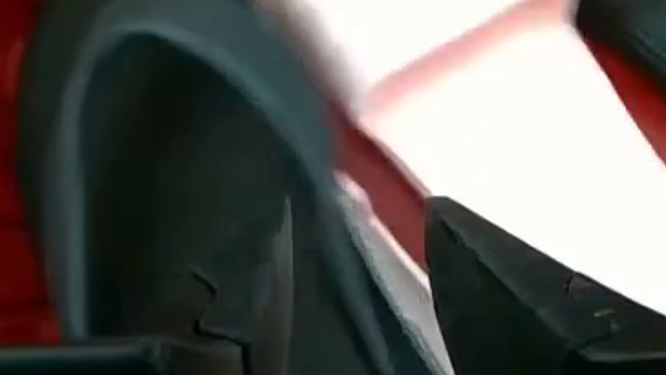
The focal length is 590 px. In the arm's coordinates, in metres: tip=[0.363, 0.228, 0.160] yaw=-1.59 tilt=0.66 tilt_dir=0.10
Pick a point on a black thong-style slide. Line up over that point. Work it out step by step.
Black thong-style slide: pixel (127, 171)
Going straight down, the gripper lands at: (360, 257)
Offset right in the image: about -0.072 m
Offset up in the image: about 0.025 m
Image right, in the arm's axes = (cos(yaw), sin(yaw)) = (cos(-1.59), sin(-1.59)) = (-0.019, -1.000)
Image up, in the arm's axes = (-sin(yaw), cos(yaw)) = (1.000, -0.019)
Move = offset right * image right + offset up * image up = -0.072 * (-0.019, -1.000) + 0.025 * (1.000, -0.019) = (0.026, 0.072) m
New position = tip + move = (0.363, 0.228) + (0.026, 0.072) = (0.389, 0.300) m
Length of the move = sqrt(0.026^2 + 0.072^2) = 0.077 m
Lined up already (within 0.02 m)? 0.077 >= 0.02, so no
